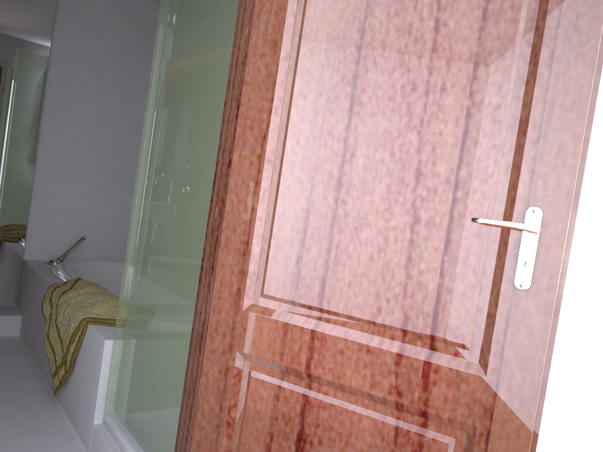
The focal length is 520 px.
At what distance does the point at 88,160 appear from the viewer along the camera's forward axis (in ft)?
11.6

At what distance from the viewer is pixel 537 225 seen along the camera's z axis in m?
0.82

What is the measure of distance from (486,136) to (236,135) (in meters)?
0.52

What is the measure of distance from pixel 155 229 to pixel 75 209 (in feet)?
6.46

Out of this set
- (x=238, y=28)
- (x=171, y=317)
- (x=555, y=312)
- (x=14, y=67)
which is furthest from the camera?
(x=14, y=67)

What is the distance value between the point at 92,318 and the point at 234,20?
1.36m

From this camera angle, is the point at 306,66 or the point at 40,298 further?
the point at 40,298

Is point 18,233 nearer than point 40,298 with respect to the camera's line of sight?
No

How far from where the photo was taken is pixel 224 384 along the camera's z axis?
1.14 meters

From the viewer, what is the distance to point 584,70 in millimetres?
839

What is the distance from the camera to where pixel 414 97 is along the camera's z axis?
97 cm

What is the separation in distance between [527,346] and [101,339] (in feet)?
5.36

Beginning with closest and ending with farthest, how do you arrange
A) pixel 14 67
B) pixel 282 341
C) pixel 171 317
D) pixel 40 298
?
pixel 282 341 < pixel 171 317 < pixel 40 298 < pixel 14 67

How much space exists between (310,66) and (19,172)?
2844mm

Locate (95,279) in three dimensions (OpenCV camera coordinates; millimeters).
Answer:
(-1375, 359, 3479)

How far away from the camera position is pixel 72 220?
3.53 metres

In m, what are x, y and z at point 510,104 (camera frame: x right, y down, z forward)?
(0.36, -0.21, 0.90)

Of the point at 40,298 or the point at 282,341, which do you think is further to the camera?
the point at 40,298

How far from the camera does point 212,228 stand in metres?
1.24

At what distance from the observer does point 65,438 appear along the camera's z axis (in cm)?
210

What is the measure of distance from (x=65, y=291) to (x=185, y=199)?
124cm

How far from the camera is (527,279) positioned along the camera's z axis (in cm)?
86

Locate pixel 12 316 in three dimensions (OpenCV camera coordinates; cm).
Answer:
(-178, 56, 322)
